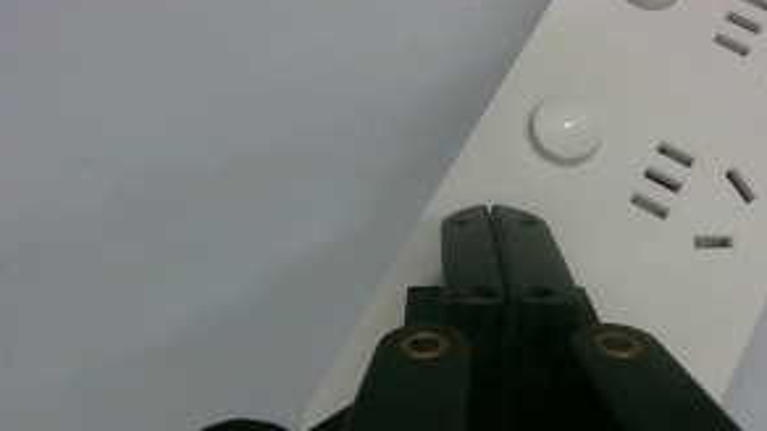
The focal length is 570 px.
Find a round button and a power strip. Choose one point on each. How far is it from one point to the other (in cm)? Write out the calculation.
Round button: pixel (566, 132), depth ≈ 11.7 cm
Power strip: pixel (655, 135), depth ≈ 11.8 cm
Offset in the image plane ≈ 1.9 cm
Depth offset = 11.8 − 11.7 = 0.1 cm
Straight-line distance = √(offset in the image plane² + depth offset²) = √(1.9² + 0.1²) = 1.9 cm
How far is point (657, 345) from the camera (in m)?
0.07
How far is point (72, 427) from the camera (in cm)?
13.4
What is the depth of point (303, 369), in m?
0.14
